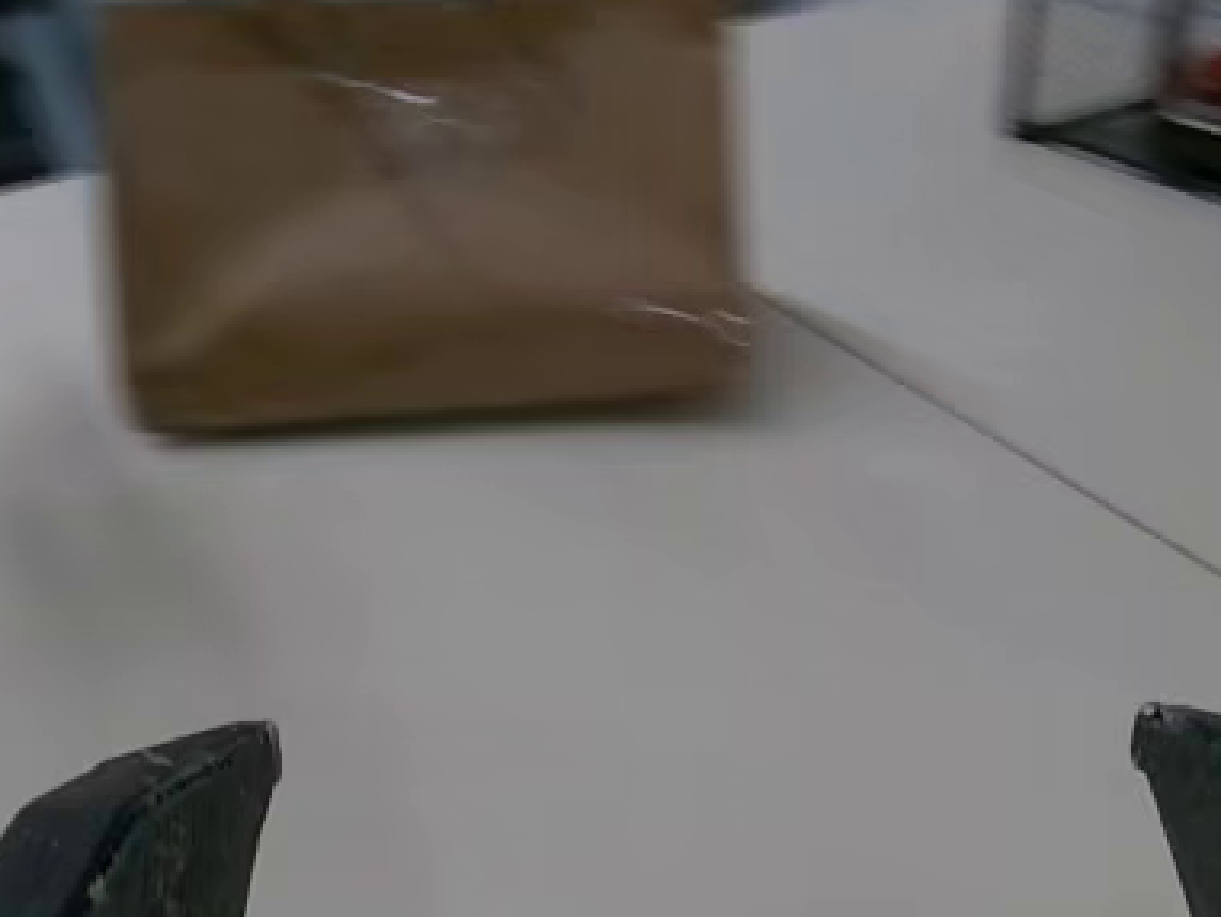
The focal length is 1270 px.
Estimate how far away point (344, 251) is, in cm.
38.1
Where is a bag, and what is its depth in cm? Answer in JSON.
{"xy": [392, 206], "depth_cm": 38.0}
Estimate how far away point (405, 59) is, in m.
0.38
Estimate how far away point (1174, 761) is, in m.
0.10
